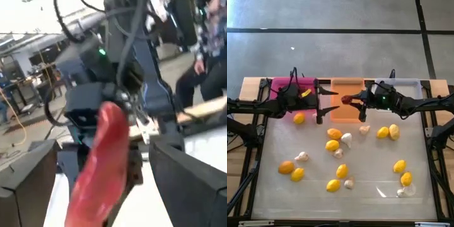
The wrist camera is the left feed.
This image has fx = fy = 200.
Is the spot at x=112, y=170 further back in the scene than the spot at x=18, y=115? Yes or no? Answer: No
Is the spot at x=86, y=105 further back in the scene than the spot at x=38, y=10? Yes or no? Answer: No
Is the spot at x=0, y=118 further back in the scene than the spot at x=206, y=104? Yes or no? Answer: Yes
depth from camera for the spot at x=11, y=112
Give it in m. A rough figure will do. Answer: 4.8 metres
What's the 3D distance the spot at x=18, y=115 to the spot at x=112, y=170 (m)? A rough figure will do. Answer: 5.4 metres
